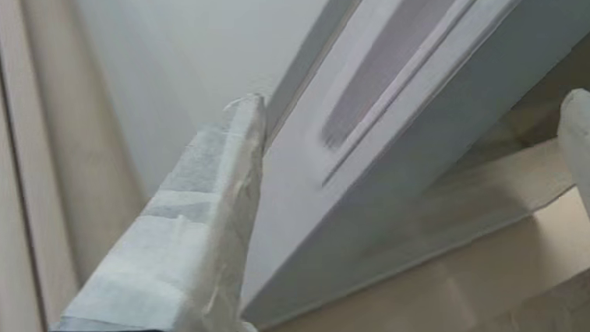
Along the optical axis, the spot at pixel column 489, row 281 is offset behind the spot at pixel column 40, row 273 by 15.2 centimeters.
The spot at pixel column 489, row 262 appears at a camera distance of 45.3 centimeters.
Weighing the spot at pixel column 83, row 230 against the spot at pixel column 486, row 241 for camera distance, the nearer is the spot at pixel column 83, row 230.
